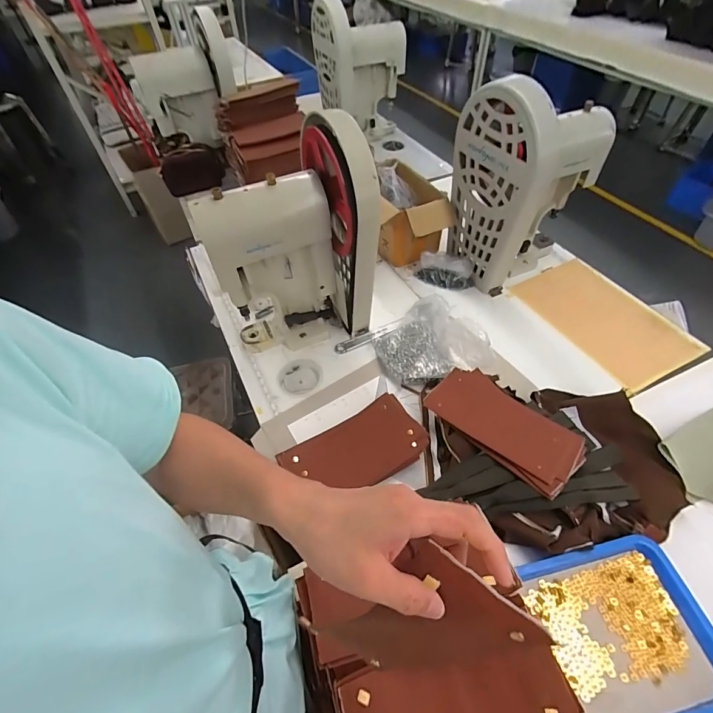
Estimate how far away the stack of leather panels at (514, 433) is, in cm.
72.4
